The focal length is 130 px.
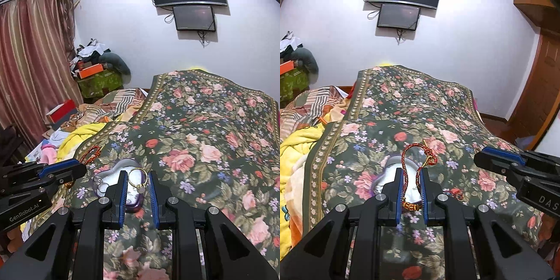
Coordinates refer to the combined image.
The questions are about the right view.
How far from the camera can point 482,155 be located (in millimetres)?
127

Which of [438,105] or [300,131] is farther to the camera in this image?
[438,105]

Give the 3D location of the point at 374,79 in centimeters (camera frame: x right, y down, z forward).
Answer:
(-21.3, -28.9, 56.2)

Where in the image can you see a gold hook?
(425, 162)

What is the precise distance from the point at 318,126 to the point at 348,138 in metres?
0.328

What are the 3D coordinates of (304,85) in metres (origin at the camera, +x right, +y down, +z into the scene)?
(-1.300, -0.625, 0.976)

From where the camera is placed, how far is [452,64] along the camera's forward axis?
1.345 m

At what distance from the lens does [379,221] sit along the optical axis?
6.2 centimetres

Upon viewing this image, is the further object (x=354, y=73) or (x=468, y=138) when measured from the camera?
(x=354, y=73)

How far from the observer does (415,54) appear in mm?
1214

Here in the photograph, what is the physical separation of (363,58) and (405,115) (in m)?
1.140

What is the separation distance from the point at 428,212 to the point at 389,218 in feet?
0.071

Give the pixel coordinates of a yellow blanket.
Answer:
(291, 155)

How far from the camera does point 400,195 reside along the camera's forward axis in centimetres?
7.8

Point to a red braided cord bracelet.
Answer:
(410, 169)

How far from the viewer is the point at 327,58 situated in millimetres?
988

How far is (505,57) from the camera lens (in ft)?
4.219

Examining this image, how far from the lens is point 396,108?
0.554 m

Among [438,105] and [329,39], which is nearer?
[438,105]

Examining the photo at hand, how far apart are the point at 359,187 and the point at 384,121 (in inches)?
7.17
